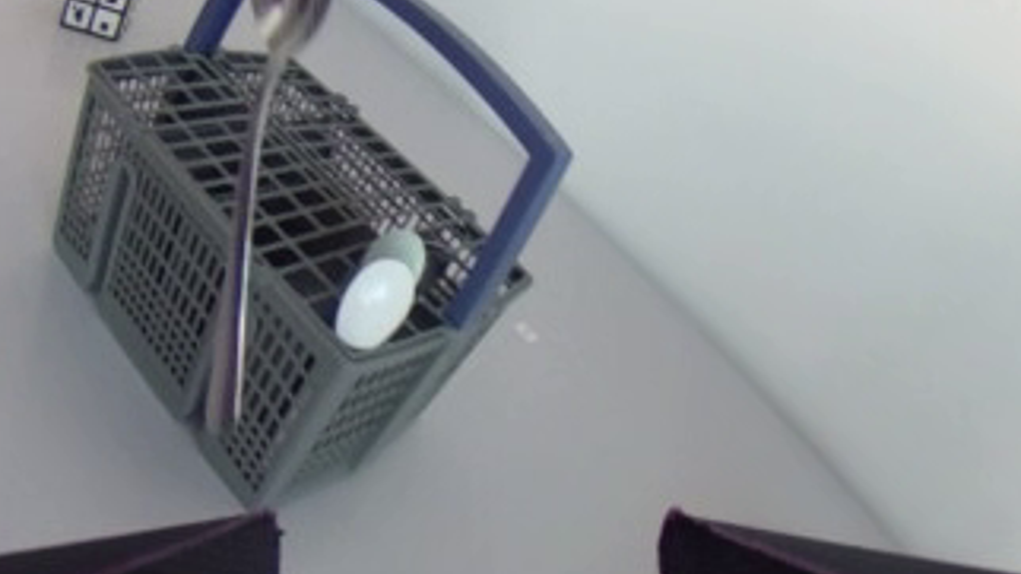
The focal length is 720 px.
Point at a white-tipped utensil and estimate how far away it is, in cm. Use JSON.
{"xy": [382, 296], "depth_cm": 25.9}
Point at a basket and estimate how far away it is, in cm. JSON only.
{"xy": [179, 210], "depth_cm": 28.9}
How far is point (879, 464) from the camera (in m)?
0.698
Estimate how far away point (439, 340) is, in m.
0.299
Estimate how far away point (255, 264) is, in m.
0.270
